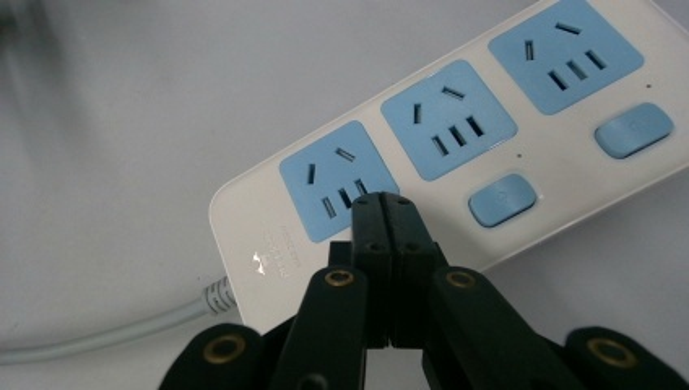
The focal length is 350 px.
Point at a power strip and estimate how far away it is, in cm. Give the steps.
Pixel: (530, 130)
Edge pixels: (413, 75), (506, 258)
Span in pixels = sqrt((506 - 413)^2 + (258 - 75)^2) = 205 px
Actual span ≈ 6.9 cm
Distance = focal length * actual span / span in pixels = 350 * 6.9 / 205 = 11.8 cm
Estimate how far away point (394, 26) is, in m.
0.17
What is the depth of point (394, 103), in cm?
12.4
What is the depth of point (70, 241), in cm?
18.7
